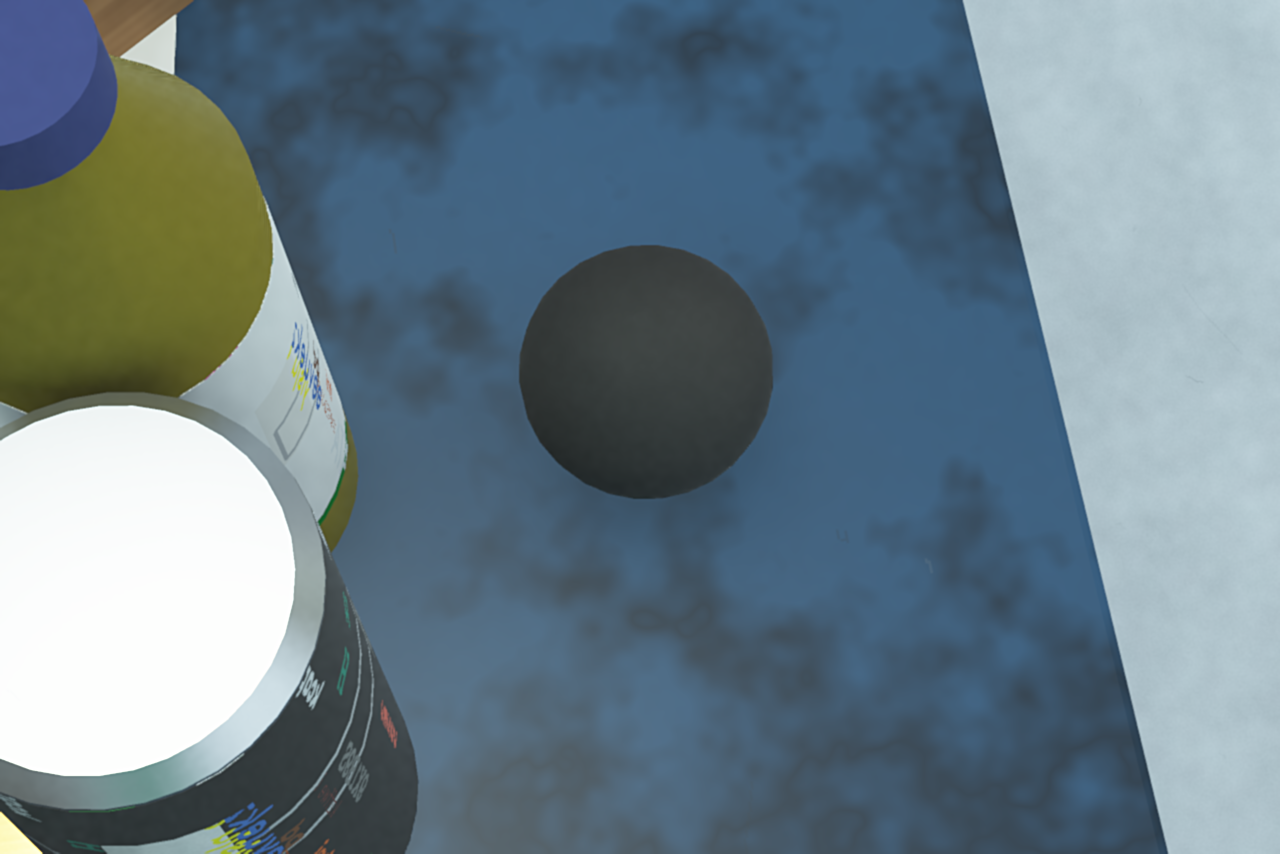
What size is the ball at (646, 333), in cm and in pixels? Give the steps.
Physical span: about 4.7 cm
Edge pixels: (646, 245), (646, 498)
Span in pixels = 498 - 245 = 253 px
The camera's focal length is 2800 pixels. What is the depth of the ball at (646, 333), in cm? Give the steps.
Depth = focal length * physical span / span in pixels = 2800 * 4.7 / 253 = 52.0 cm
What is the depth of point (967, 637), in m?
0.533
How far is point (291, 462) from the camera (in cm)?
50.1
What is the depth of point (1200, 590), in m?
1.262
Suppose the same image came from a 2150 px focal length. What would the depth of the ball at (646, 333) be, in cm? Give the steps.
Depth = focal length * physical span / span in pixels = 2150 * 4.7 / 253 = 39.9 cm
